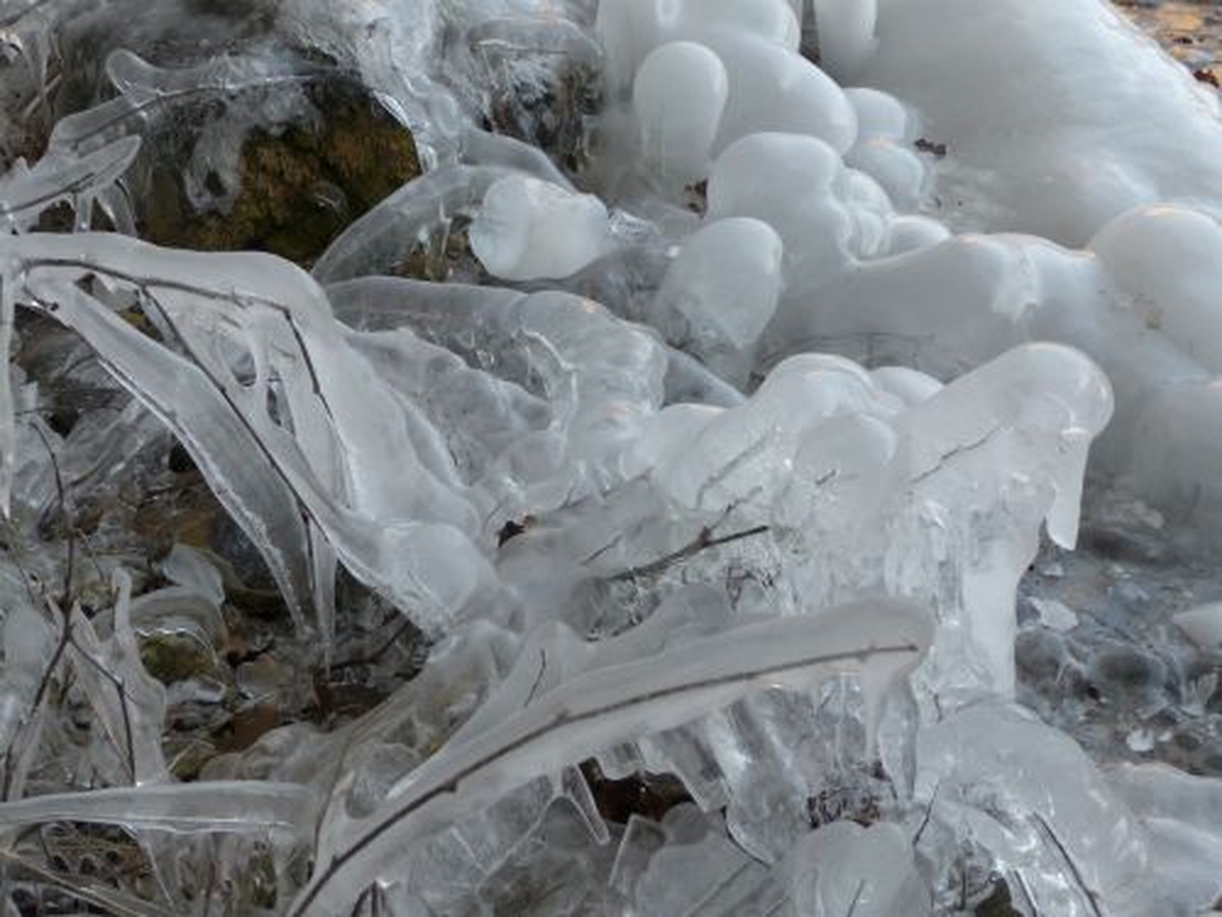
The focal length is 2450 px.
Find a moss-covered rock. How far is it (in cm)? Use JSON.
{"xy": [294, 182], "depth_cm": 166.0}
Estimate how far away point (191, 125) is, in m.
1.636
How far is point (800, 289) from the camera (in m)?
1.682
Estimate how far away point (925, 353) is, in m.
1.635
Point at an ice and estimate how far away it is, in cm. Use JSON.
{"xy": [722, 289], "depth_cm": 161.8}
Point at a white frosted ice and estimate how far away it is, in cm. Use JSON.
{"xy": [538, 231], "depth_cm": 161.1}
